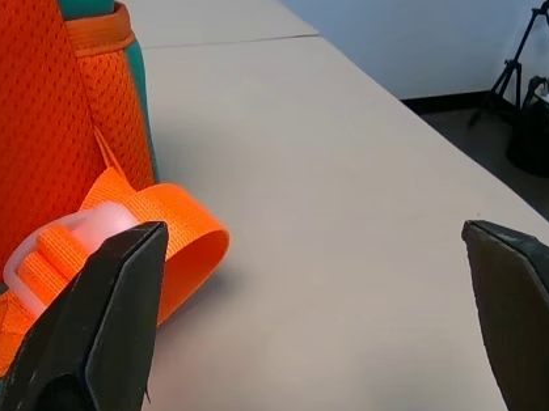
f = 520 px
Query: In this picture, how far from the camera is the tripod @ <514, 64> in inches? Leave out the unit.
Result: 85
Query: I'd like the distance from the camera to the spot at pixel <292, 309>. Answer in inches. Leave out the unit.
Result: 9
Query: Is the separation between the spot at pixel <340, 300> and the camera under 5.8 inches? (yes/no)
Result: no
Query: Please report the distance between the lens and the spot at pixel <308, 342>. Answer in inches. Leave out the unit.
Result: 9
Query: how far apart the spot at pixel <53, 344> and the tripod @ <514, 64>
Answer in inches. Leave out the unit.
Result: 94
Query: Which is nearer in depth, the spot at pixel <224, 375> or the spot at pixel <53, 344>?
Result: spot at pixel <53, 344>
